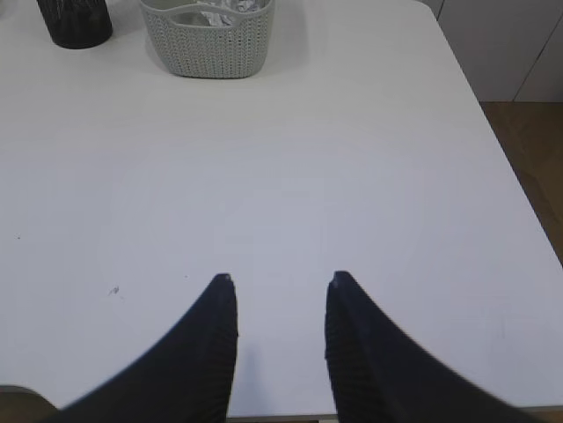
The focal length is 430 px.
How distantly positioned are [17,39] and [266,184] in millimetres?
411

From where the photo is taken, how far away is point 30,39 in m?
0.577

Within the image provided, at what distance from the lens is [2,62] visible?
543 mm

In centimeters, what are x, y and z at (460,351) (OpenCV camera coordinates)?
(13.9, 12.2, 34.1)

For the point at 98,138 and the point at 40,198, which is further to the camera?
the point at 98,138

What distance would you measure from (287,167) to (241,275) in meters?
0.133

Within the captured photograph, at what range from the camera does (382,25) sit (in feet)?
2.096

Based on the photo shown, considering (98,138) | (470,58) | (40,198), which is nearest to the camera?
(40,198)

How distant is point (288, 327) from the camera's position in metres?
0.346

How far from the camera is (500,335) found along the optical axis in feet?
1.150

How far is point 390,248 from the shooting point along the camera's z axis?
0.397 metres

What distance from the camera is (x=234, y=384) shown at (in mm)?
318

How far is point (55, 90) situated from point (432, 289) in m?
0.468

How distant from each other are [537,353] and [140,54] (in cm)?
54.3

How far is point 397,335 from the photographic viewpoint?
0.279 ft

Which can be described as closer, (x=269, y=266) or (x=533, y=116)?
(x=269, y=266)

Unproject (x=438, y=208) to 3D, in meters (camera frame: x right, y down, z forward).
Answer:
(0.153, 0.013, 0.428)

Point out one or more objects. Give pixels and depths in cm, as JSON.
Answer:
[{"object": "basket", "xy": [209, 40], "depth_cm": 48.3}]
